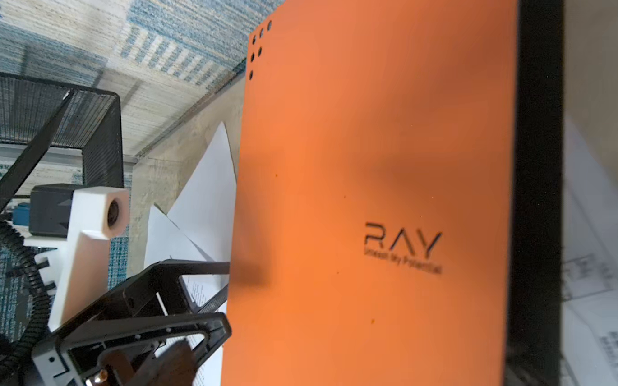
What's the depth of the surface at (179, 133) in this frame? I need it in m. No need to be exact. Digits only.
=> 0.48
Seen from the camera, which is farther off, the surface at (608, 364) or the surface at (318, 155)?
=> surface at (318, 155)
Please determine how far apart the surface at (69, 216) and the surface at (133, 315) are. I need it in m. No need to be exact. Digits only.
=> 0.08
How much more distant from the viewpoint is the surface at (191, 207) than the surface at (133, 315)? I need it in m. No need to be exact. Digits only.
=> 0.18
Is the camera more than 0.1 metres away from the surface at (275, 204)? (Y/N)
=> Y
